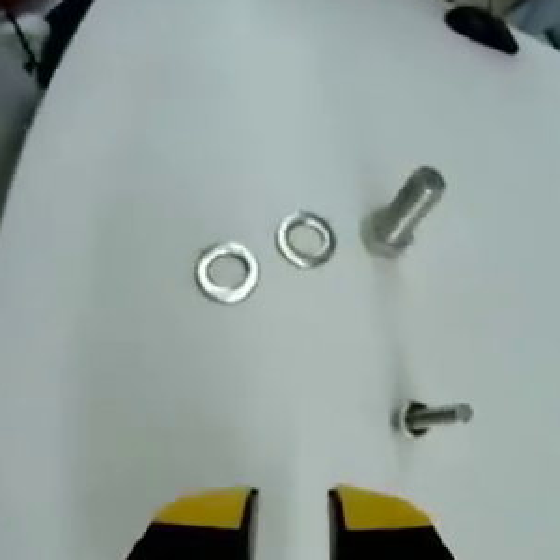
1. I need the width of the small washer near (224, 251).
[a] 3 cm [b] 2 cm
a
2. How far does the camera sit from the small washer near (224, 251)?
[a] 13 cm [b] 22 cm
b
